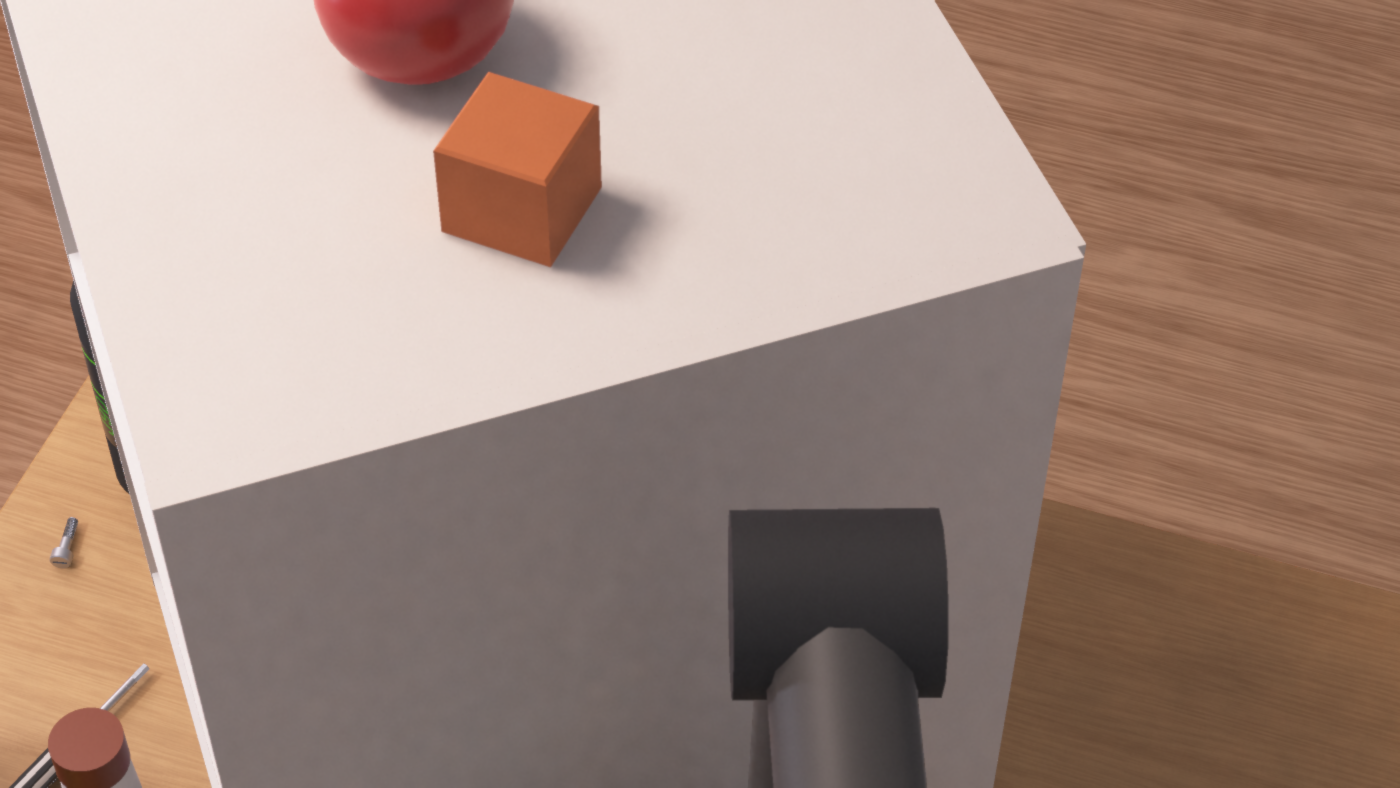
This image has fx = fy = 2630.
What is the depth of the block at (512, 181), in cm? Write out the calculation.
True span ~ 5.4 cm
Endpoints: (491, 247), (543, 89)
Apparent span = sqrt((543 - 491)**2 + (247 - 89)**2) = 166 px
Distance = focal length * true span / apparent span = 2630 * 5.4 / 166 = 85.6 cm
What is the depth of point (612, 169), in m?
0.88
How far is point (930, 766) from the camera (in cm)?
107.3
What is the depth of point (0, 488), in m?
2.31
